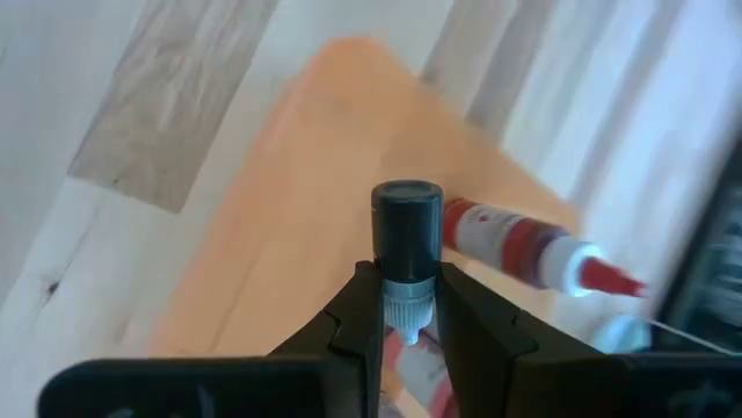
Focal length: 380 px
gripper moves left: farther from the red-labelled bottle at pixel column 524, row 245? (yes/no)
yes
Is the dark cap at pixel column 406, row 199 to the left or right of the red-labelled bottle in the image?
left
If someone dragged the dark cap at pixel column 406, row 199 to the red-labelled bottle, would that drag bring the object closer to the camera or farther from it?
farther
